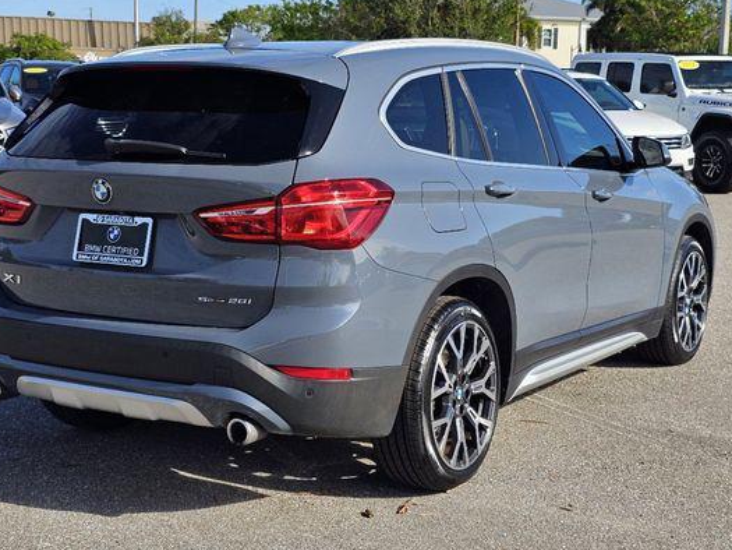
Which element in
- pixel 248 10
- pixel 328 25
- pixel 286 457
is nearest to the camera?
pixel 286 457

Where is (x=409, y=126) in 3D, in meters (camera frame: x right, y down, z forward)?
(0.16, -0.56, 4.64)

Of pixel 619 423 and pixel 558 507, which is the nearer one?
pixel 558 507

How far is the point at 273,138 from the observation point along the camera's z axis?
4258 millimetres

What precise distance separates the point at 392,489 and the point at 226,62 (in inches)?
69.6

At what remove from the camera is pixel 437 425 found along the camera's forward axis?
4.66 m

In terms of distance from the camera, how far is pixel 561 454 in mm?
5325

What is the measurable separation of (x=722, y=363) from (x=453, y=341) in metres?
3.04

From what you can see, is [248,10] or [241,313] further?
[248,10]

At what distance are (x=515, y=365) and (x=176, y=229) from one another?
5.44 feet

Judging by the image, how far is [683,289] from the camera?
698 cm

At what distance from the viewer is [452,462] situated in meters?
4.74

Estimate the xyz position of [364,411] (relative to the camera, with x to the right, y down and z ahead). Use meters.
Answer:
(-0.01, 0.48, 4.30)

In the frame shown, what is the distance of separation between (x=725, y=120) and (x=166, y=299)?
15.5 meters

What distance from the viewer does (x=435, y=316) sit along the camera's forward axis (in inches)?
180

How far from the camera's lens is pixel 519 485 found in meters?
4.91

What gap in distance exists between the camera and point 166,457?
5.17 metres

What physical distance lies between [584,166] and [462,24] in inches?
1268

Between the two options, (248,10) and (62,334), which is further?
(248,10)

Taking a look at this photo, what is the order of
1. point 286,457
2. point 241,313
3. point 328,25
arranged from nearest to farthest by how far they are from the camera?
point 241,313 → point 286,457 → point 328,25

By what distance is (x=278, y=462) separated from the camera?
5.10 meters

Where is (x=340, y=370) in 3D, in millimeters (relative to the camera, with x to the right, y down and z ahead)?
(-86, 327, 4194)

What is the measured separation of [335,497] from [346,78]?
1.59m
